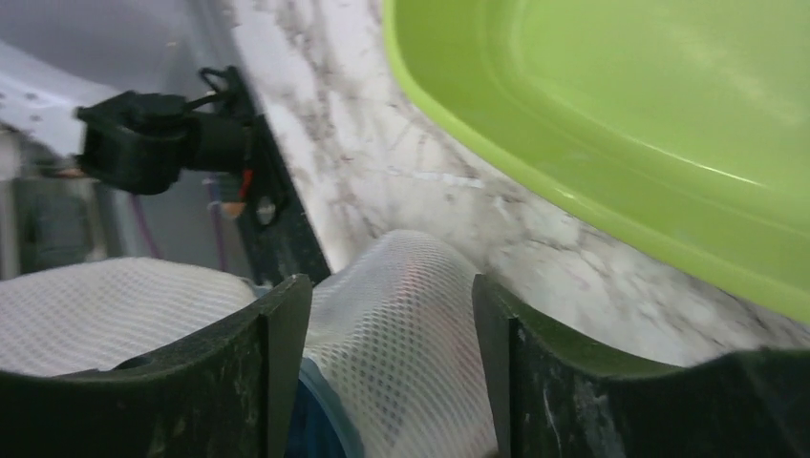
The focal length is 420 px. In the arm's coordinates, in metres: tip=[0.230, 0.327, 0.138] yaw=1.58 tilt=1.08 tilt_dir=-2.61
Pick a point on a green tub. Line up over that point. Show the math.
Green tub: pixel (628, 100)
Where the gripper would land: (541, 261)
Error right in the image: about 0.049 m
Error up in the image: about 0.082 m
Image right, in the arm's axes = (cos(yaw), sin(yaw)) = (cos(1.58), sin(1.58)) = (-0.009, 1.000)
Image up, in the arm's axes = (-sin(yaw), cos(yaw)) = (-1.000, -0.009)
Move = error right * image right + error up * image up = 0.049 * (-0.009, 1.000) + 0.082 * (-1.000, -0.009) = (-0.082, 0.048) m
Target = tip + move = (0.230, 0.327) + (-0.082, 0.048) = (0.148, 0.375) m
Length of the move = sqrt((-0.082)^2 + 0.048^2) = 0.095 m
Lined up to begin with (within 0.02 m)? 0.095 >= 0.02, so no
